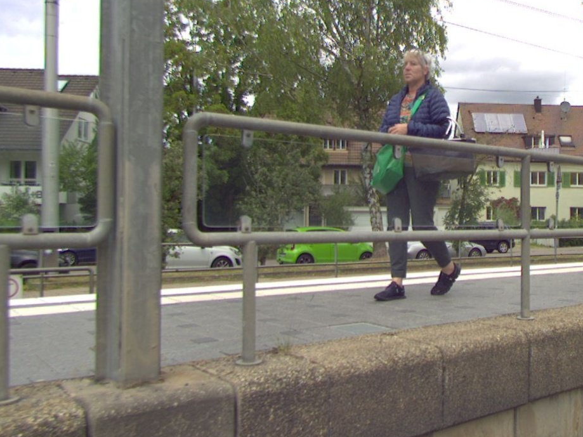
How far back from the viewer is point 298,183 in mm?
2507

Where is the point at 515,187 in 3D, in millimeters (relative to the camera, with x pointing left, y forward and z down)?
(-18583, 50054, -2481)

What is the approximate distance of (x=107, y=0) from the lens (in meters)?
2.21

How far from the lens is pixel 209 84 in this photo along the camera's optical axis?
125 ft

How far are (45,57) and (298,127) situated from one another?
13.8 meters

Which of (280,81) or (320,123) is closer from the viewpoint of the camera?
(320,123)

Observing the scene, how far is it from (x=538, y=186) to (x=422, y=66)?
139 cm

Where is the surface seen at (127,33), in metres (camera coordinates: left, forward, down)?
(0.53, 2.20, -0.59)

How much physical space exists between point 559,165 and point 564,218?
0.29m

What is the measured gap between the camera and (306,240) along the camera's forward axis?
2524 millimetres

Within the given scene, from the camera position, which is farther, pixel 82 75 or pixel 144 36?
pixel 82 75

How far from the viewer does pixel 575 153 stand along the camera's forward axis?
349 centimetres

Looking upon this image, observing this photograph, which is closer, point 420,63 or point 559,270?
point 420,63

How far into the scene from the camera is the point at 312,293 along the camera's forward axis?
14.9 ft

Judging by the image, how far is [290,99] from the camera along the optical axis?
21.1 meters

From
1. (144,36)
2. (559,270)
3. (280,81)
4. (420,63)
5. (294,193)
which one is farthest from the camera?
(280,81)

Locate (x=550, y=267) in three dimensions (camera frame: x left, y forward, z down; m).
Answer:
(-2.91, 6.74, 0.53)

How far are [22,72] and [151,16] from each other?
45.8m

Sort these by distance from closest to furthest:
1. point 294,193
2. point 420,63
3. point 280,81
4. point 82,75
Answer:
point 294,193 < point 420,63 < point 280,81 < point 82,75

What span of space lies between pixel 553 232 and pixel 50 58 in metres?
13.8

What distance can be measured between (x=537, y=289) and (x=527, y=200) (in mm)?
1458

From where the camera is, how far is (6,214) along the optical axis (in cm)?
3426

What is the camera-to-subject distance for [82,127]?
42073 mm
